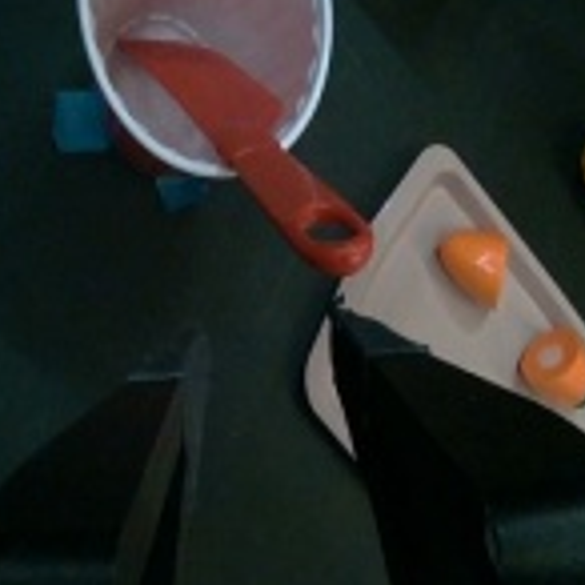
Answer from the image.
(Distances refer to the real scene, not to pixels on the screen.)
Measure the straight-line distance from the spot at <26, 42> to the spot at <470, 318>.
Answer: 28.6 centimetres
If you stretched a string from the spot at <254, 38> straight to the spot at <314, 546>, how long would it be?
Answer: 20.9 centimetres
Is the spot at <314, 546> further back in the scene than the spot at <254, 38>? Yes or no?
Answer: yes
